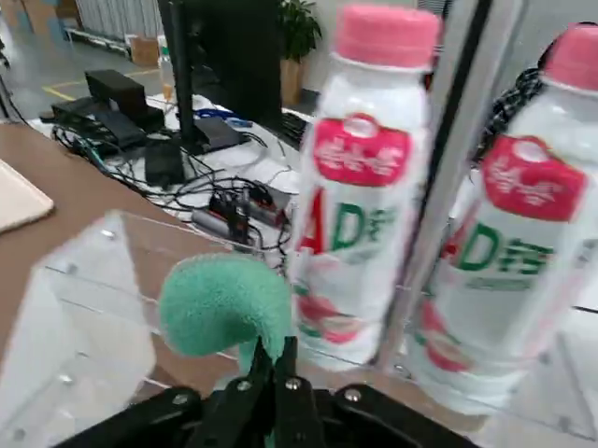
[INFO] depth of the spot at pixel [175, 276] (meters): 0.147
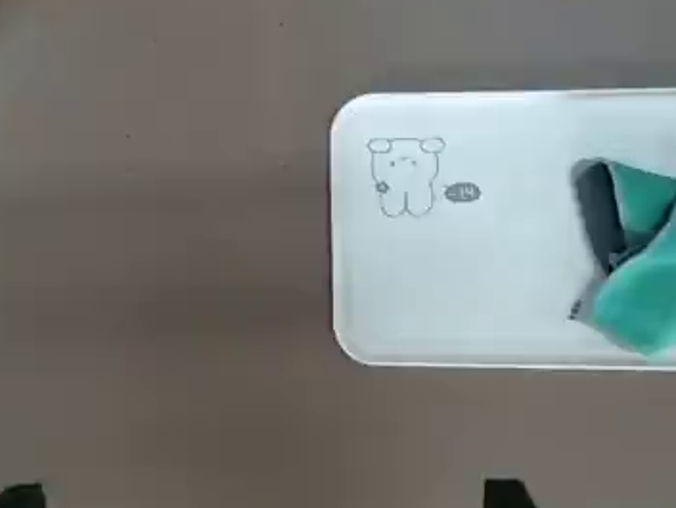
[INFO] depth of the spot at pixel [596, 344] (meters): 0.602
